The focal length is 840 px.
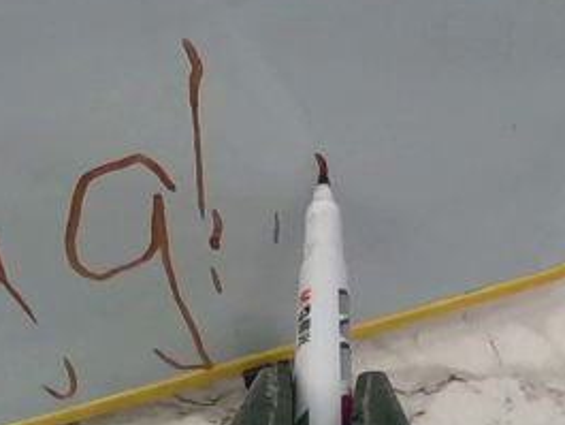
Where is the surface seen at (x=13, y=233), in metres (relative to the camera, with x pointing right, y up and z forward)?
(-0.062, -0.005, 0.201)

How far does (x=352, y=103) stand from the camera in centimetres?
19.7

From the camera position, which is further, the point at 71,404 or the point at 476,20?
the point at 71,404

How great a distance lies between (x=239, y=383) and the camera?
26.3 cm

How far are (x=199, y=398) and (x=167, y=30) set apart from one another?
129 millimetres

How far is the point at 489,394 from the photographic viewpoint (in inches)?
9.99

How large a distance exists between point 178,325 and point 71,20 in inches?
3.90

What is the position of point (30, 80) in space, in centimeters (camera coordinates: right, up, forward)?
(-5.0, 2.6, 17.5)

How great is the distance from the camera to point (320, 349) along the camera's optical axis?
0.467 feet

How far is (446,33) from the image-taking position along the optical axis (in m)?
0.186

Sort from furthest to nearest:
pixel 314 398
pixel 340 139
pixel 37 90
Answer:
1. pixel 340 139
2. pixel 37 90
3. pixel 314 398

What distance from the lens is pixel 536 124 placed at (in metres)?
0.214

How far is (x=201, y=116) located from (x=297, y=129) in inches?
0.92

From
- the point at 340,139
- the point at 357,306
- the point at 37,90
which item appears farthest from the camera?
the point at 357,306

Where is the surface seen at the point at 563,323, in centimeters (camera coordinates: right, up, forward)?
(9.2, -3.6, 26.3)

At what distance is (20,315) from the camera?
0.221m

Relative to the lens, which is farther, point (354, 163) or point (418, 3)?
point (354, 163)

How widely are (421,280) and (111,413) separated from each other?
104mm

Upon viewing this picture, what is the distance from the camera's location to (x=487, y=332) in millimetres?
263

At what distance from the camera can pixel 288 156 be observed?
205 millimetres

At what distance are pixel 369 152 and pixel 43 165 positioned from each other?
7.6 cm

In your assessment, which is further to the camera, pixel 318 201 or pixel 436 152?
pixel 436 152

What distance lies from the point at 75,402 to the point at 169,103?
10.9cm
